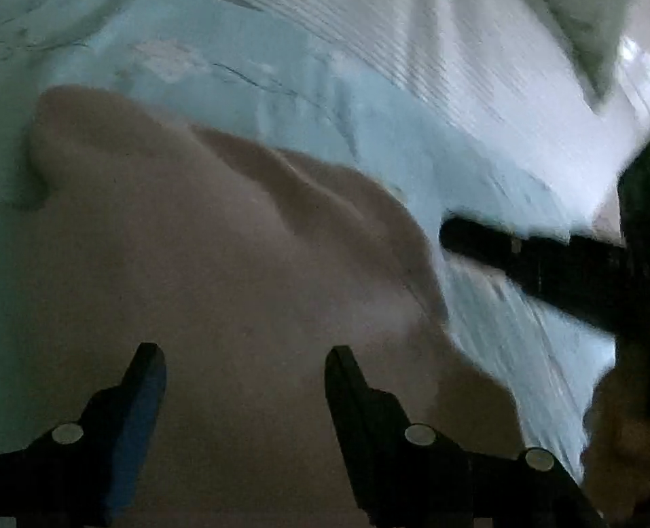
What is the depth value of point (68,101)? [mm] 190 mm
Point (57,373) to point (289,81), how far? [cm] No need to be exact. 37 cm
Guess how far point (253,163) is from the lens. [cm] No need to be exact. 25 cm
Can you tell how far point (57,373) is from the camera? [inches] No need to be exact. 5 in
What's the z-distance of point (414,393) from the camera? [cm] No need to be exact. 21 cm
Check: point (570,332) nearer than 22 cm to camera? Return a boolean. false
